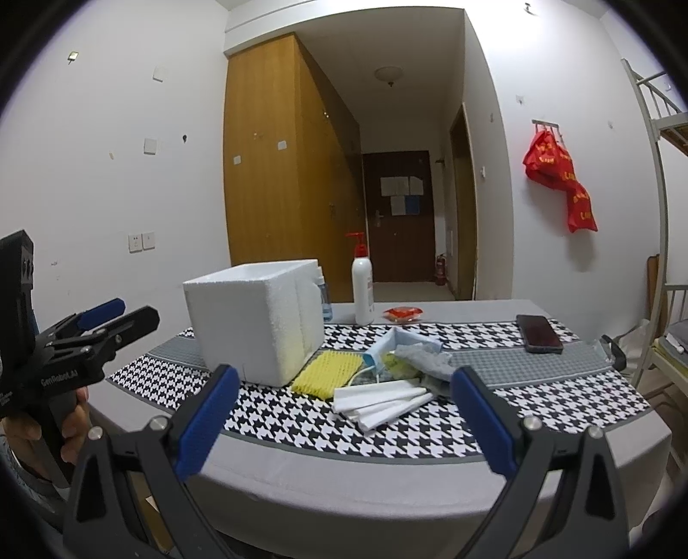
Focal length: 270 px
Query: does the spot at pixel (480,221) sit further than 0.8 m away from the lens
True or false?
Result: true
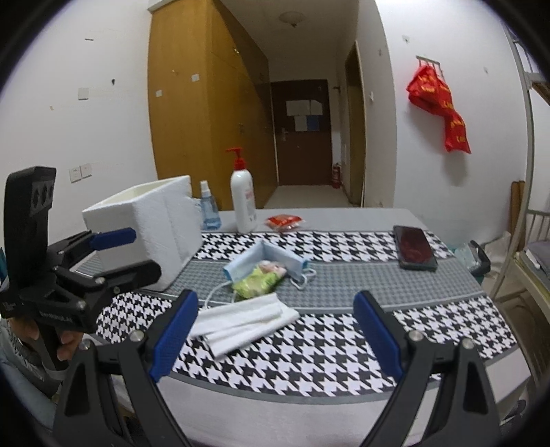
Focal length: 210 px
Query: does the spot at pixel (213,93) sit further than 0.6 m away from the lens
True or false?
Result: true
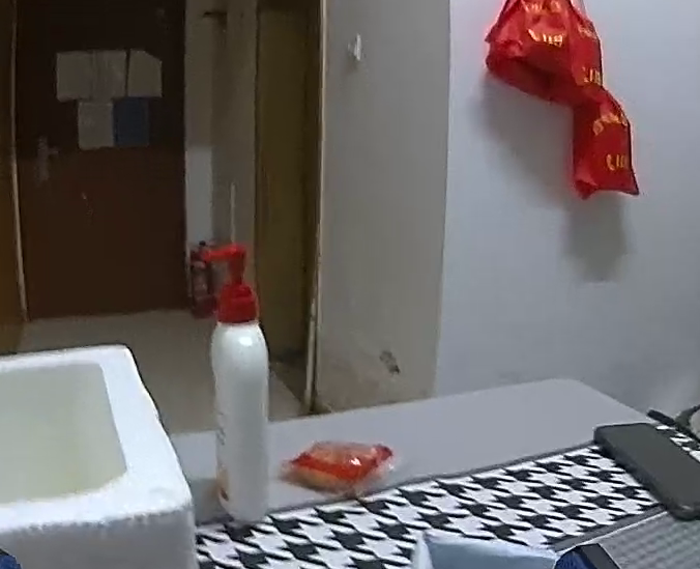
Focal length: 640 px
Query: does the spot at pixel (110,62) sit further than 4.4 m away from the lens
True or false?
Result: false
